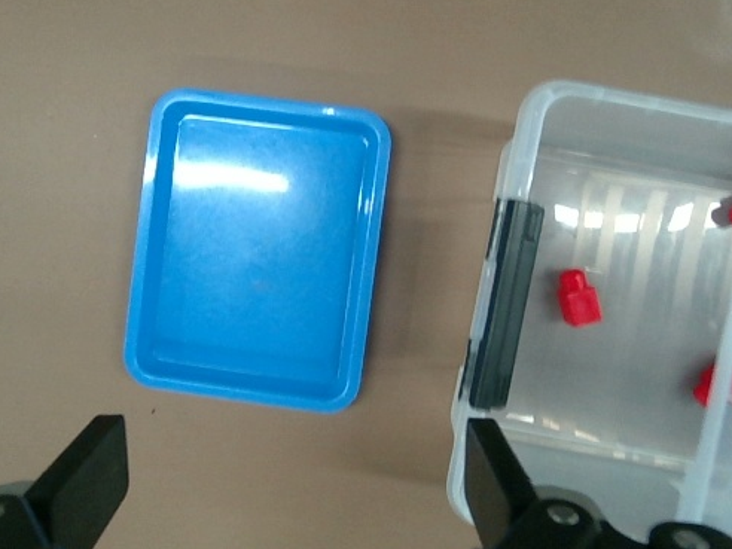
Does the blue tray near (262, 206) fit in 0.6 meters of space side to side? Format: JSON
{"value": true}

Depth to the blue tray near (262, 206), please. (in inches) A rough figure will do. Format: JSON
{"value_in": 26}

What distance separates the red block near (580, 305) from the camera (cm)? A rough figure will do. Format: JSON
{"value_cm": 61}

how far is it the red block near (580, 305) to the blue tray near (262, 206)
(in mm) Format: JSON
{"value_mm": 362}

